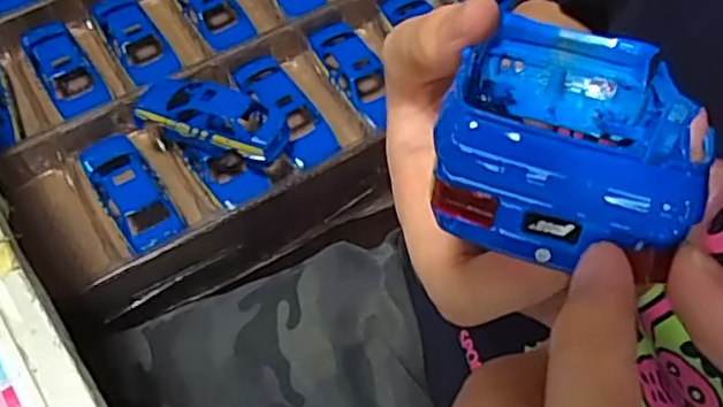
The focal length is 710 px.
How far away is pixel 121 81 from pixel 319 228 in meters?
0.228

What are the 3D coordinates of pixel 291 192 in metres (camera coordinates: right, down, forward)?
(-0.058, -0.009, 0.591)

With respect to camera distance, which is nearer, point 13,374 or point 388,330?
point 13,374

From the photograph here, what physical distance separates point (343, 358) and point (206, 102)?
233 millimetres

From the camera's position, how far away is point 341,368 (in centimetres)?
52.0

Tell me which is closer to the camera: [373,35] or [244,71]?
[244,71]

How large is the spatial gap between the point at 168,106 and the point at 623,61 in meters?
0.439

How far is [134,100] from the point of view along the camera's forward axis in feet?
2.024

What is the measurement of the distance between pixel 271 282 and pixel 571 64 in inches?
15.26

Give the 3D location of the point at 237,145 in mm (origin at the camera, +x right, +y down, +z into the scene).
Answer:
(-101, -47, 578)

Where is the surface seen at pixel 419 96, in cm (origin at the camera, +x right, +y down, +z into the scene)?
(1.7, -3.1, 20.2)

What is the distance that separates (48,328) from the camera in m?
0.328

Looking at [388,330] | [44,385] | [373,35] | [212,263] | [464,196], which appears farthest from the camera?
[373,35]

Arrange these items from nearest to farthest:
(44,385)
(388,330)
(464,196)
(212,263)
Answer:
1. (464,196)
2. (44,385)
3. (388,330)
4. (212,263)

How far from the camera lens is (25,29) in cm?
67.3

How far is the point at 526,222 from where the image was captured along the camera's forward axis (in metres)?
0.124

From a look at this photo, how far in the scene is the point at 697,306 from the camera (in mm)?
116

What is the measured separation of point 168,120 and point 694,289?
1.708ft

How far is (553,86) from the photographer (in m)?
0.227

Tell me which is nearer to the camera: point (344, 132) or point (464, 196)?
point (464, 196)

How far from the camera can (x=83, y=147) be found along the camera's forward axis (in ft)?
2.080

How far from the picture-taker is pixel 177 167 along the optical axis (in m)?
0.630

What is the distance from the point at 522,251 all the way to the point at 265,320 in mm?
425
